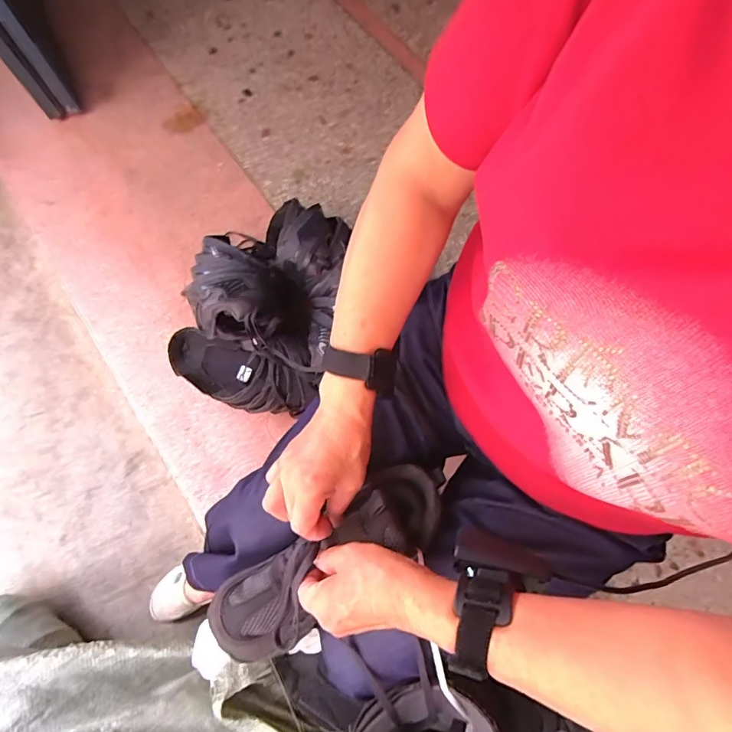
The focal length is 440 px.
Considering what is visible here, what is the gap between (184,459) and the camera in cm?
89.0

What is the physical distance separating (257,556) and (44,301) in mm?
923

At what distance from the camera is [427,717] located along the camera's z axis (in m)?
0.438

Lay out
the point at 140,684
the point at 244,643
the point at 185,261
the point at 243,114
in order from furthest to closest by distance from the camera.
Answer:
the point at 243,114 → the point at 185,261 → the point at 140,684 → the point at 244,643

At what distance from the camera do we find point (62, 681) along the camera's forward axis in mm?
624

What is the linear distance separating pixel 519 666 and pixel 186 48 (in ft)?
5.337

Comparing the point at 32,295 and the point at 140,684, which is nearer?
the point at 140,684

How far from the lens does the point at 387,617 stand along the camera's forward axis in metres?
0.315

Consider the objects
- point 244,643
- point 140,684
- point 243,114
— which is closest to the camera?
point 244,643

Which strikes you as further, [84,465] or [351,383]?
[84,465]

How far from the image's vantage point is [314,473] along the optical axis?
356 mm

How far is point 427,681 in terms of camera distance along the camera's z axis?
39.6cm

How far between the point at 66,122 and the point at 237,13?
0.604 m

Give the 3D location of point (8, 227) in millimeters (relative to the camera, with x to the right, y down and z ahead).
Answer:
(-876, -339, 1082)

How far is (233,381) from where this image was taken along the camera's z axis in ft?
2.834

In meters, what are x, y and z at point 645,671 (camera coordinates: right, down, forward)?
(0.144, 0.158, 0.227)

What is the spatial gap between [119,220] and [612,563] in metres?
1.185

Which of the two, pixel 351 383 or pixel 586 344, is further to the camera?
pixel 351 383

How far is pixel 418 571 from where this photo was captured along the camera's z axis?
0.315 m

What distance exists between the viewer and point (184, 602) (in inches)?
29.94

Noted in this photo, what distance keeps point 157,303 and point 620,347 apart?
1.013m

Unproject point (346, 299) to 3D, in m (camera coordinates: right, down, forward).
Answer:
(-0.016, -0.054, 0.356)

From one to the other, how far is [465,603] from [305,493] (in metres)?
0.142
